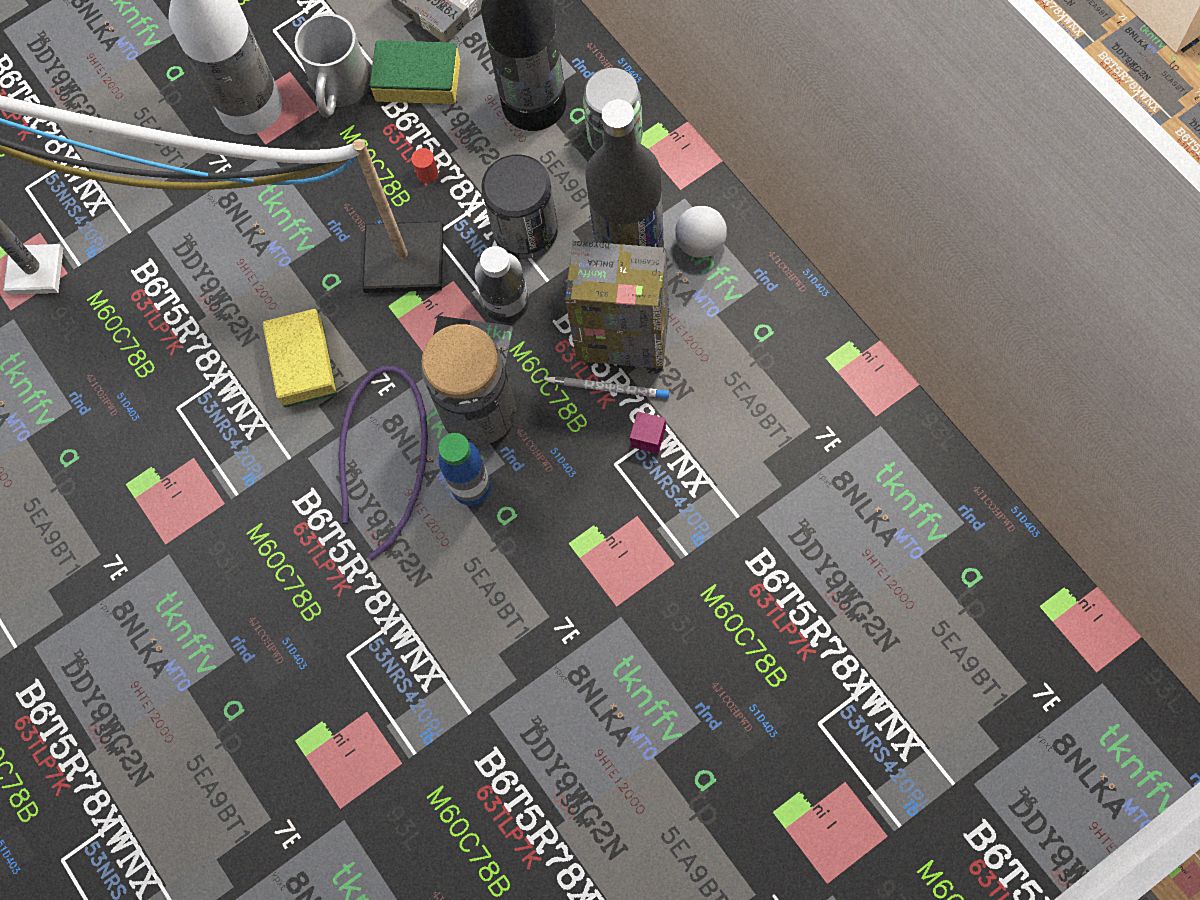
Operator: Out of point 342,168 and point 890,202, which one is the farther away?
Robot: Point 890,202
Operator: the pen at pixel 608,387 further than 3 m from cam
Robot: No
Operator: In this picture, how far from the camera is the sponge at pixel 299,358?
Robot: 1.70 m
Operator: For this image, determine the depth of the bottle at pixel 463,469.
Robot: 1.57 m
